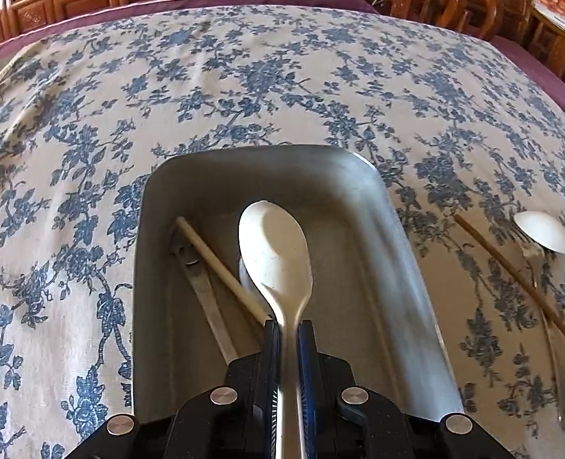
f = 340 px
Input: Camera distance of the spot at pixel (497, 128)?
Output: The depth is 13.0in.
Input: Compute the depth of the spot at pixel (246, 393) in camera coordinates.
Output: The camera is 3.3in from the spot at pixel (246, 393).
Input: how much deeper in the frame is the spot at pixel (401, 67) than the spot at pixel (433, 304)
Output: It's 7.8in deeper.
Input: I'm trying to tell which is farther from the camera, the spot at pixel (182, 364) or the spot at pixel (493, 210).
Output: The spot at pixel (493, 210) is the more distant one.
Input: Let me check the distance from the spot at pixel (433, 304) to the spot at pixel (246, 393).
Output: Around 5.9in, point to point.
